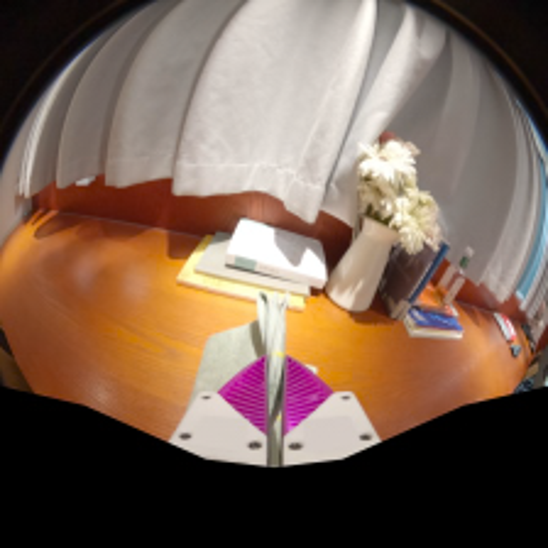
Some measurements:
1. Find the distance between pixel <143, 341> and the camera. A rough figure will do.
Roughly 12 in from the viewpoint.
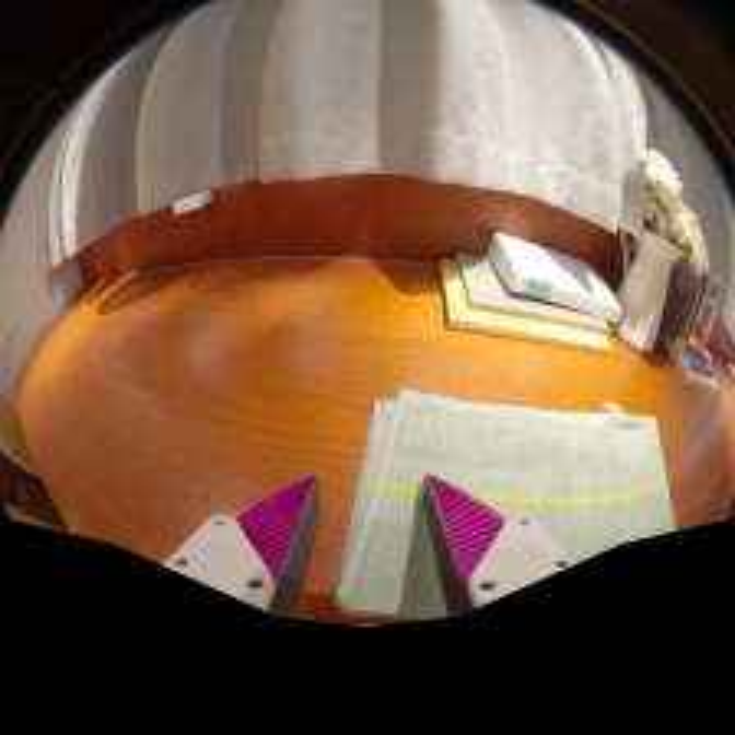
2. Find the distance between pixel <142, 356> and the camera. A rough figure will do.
Roughly 13 in from the viewpoint.
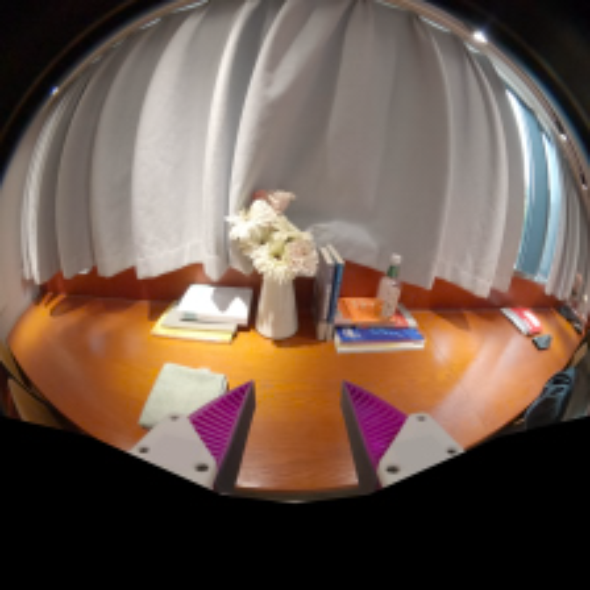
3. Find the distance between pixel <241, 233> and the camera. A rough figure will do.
Roughly 20 in from the viewpoint.
